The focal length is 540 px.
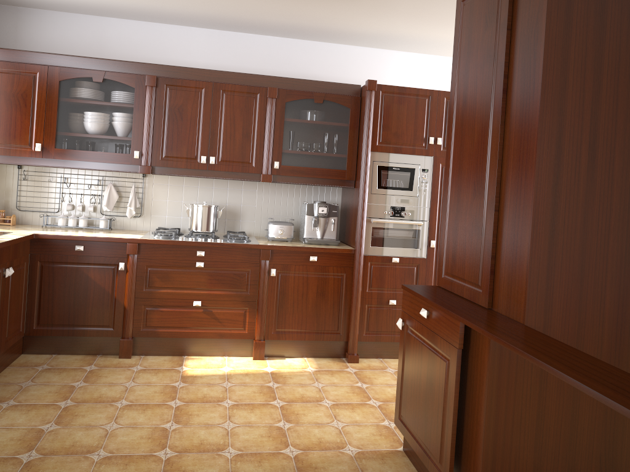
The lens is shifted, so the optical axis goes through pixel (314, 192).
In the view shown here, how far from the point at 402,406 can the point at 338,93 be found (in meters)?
2.34

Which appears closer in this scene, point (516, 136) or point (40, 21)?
point (516, 136)

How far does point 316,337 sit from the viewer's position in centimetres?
393

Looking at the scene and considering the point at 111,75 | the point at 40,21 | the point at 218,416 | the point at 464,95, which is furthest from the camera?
the point at 40,21

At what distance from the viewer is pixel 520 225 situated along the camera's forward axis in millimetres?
1979

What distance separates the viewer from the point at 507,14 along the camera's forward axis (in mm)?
2124

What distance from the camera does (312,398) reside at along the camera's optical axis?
318cm

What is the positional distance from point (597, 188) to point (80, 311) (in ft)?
10.5

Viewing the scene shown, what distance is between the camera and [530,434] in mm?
1920

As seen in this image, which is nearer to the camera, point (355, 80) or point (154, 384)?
point (154, 384)

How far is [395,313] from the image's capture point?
4.03m

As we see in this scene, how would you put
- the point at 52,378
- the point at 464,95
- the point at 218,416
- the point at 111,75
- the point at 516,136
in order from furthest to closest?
1. the point at 111,75
2. the point at 52,378
3. the point at 218,416
4. the point at 464,95
5. the point at 516,136

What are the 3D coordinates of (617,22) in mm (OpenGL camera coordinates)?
(1086, 611, -1952)

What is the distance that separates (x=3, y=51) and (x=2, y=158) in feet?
2.38

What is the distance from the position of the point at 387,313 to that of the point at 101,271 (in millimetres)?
2040

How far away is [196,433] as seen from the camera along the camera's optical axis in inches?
104

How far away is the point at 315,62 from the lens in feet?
14.7

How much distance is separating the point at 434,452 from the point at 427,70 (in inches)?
130

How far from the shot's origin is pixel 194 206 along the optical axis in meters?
3.98

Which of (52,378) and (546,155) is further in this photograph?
(52,378)

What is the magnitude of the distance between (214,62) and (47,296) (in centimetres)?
211

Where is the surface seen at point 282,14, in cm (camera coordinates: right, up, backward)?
(-23, 126, -384)

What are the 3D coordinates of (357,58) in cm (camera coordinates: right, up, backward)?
(35, 112, -454)
